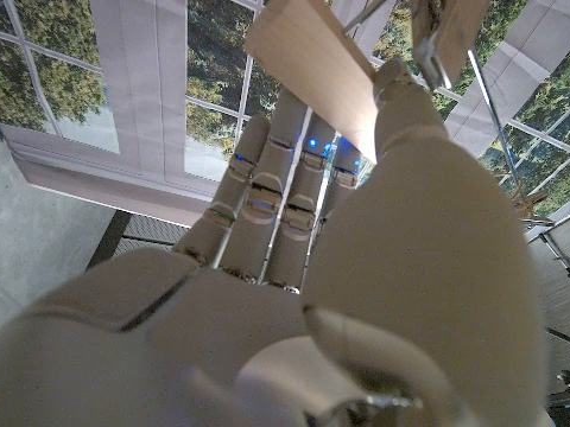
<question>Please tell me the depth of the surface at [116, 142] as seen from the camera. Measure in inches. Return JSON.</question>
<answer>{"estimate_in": 27.6}</answer>
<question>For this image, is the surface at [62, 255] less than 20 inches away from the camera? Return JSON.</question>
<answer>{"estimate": false}</answer>
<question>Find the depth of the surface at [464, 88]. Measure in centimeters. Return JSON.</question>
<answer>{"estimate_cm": 54.3}</answer>
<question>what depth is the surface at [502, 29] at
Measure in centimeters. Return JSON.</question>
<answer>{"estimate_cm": 46.9}</answer>
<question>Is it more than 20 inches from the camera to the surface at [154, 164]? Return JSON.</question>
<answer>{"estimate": true}</answer>
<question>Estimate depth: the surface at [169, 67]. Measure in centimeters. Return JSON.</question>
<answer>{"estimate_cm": 56.1}</answer>
